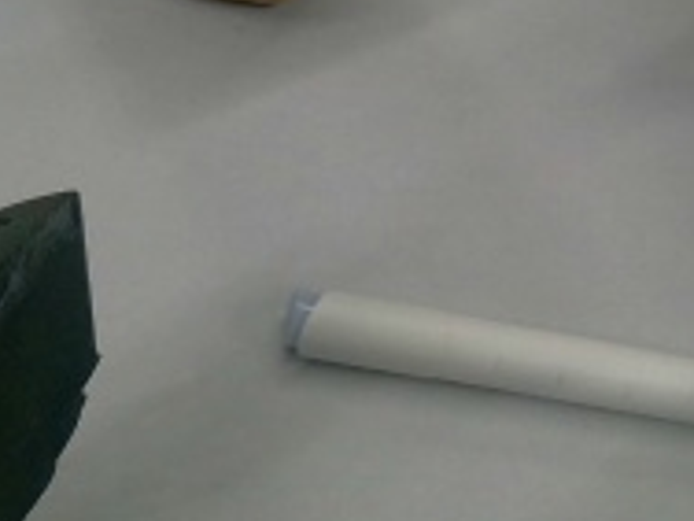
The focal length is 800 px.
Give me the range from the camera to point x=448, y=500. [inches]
5.6 inches.
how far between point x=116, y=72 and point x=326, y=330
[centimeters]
7.3 centimeters.
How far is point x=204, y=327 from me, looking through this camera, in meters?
0.146 meters.
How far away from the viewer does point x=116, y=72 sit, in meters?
0.167 meters.
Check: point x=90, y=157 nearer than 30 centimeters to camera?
Yep.
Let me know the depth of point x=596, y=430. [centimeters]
15.8 centimeters.
